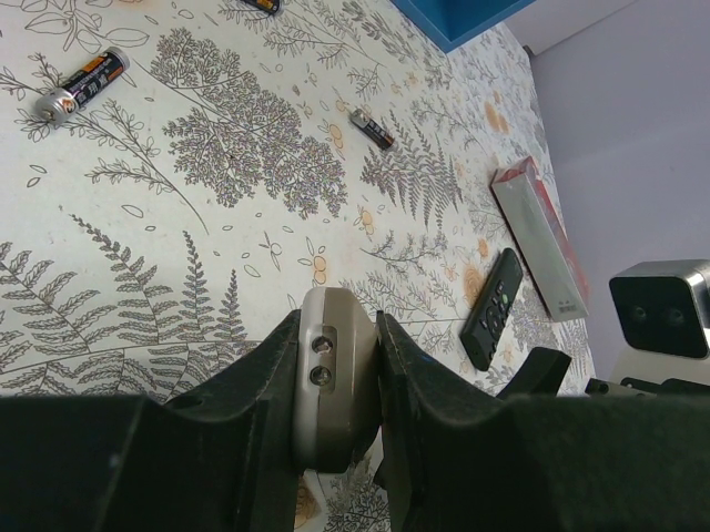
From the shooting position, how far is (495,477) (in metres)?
0.030

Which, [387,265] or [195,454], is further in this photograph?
[387,265]

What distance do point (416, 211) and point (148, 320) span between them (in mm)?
229

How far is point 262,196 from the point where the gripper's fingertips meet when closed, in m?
0.103

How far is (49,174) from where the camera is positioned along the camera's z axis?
0.152 m

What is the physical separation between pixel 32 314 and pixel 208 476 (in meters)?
0.134

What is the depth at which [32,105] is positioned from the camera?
15.3 centimetres

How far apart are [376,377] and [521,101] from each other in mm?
696

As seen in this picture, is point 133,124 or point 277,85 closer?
point 133,124

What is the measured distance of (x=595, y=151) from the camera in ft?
2.377

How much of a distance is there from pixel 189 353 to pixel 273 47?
0.612ft

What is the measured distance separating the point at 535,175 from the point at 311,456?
46.9cm

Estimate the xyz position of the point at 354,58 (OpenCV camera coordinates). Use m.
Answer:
(0.006, -0.159, 0.324)

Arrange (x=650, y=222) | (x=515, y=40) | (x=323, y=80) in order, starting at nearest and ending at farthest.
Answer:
(x=323, y=80) < (x=650, y=222) < (x=515, y=40)

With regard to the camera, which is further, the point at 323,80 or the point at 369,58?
the point at 369,58

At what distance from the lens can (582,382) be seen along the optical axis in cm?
58.2

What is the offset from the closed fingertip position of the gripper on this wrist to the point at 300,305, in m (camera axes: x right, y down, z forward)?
(-0.023, 0.000, 0.078)

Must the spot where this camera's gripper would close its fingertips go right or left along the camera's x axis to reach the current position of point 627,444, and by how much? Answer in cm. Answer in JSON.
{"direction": "right", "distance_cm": 2.2}

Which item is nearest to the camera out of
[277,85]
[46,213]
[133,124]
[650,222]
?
[46,213]

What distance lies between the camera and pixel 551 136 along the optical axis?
0.777 meters

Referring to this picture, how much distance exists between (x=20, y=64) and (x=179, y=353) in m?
0.119

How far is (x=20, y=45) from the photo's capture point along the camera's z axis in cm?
15.4

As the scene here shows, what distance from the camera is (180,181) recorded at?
191mm

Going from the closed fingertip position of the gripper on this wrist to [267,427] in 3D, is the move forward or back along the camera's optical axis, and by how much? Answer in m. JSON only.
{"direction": "back", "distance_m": 0.101}

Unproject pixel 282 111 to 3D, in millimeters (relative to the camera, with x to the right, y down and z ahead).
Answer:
(-37, -92, 251)

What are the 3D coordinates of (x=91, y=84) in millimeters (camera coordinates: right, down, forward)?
(-95, -69, 161)

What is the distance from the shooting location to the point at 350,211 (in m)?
0.278
